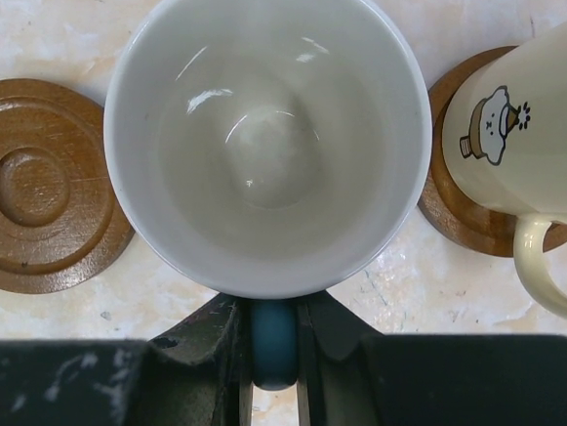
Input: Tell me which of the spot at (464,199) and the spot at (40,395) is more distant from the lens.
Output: The spot at (464,199)
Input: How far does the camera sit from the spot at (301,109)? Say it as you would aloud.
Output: Sixteen centimetres
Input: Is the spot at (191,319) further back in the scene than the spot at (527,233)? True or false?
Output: False
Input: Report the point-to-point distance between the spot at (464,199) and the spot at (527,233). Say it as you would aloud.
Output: Three centimetres
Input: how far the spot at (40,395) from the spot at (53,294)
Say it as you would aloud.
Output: Twenty-one centimetres
